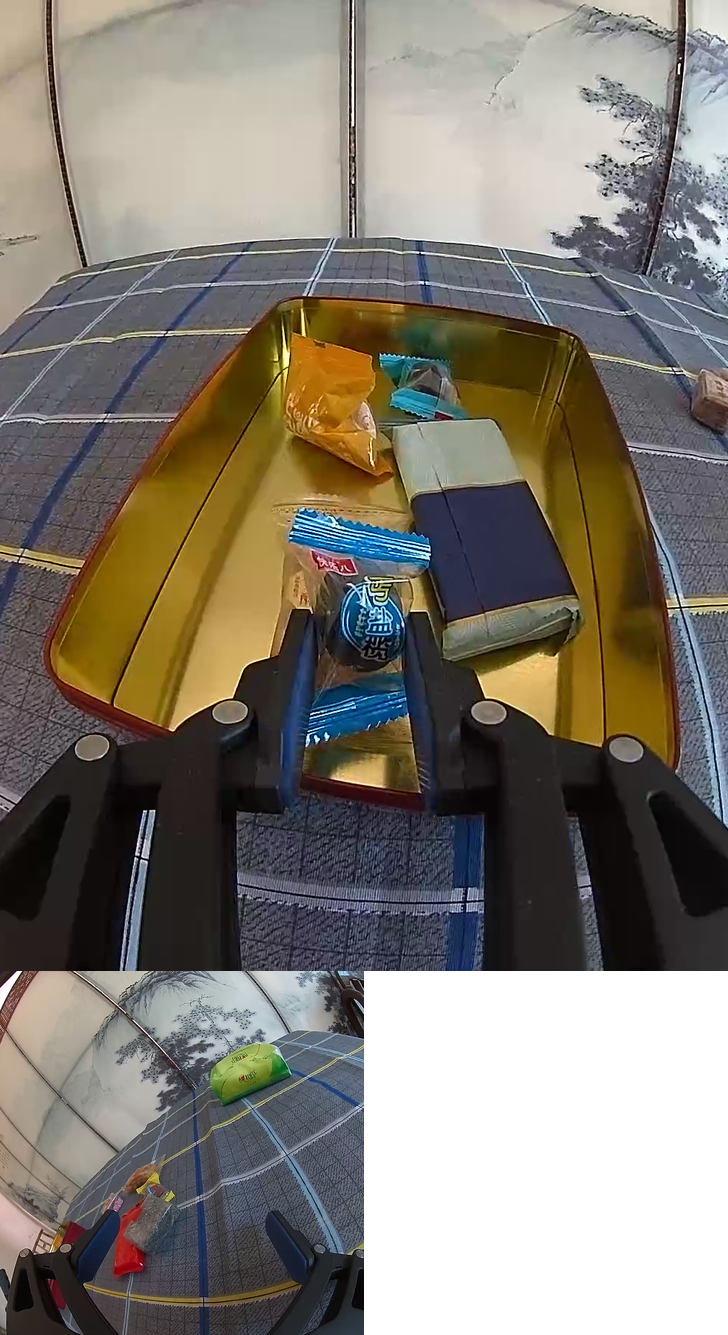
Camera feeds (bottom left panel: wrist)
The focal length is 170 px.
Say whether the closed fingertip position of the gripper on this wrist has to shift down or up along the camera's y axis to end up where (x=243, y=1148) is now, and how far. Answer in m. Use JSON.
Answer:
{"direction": "up", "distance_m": 0.048}

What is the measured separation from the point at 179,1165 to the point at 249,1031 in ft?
2.00

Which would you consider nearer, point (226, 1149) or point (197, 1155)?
point (226, 1149)

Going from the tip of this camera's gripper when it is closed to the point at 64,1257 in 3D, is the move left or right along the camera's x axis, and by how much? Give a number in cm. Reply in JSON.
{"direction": "left", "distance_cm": 6.3}

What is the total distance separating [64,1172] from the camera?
966 millimetres

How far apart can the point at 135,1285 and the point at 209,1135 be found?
0.23 metres

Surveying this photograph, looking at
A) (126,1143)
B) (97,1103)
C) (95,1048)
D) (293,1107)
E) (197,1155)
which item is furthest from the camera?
(126,1143)

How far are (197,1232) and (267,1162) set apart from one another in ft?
0.32

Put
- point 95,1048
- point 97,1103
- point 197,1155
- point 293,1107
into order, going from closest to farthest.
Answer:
point 293,1107
point 197,1155
point 95,1048
point 97,1103

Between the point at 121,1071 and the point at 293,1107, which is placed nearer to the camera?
the point at 293,1107

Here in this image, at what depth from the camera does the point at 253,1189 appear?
0.14 m

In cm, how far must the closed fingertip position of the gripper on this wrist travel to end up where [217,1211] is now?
3.6

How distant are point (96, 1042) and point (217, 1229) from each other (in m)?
0.74

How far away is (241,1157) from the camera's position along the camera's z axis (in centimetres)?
18.0

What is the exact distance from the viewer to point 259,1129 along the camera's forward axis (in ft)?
0.62

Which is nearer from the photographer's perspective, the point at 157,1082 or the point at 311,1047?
the point at 311,1047

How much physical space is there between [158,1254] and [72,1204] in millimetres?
815

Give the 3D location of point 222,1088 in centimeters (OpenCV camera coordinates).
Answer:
(6.7, -10.7, 26.8)

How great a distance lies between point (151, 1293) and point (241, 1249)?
105 millimetres

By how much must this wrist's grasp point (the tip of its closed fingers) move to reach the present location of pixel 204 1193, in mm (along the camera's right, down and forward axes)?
(16, 3, 59)

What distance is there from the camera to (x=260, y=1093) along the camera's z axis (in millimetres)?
240

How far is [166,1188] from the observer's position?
238 mm

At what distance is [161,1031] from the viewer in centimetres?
51.0

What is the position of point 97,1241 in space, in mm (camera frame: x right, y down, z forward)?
(-45, 46, 75)

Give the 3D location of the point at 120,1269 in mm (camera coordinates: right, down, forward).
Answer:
(-80, 144, 169)

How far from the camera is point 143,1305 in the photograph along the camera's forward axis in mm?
122

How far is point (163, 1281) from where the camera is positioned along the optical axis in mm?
134
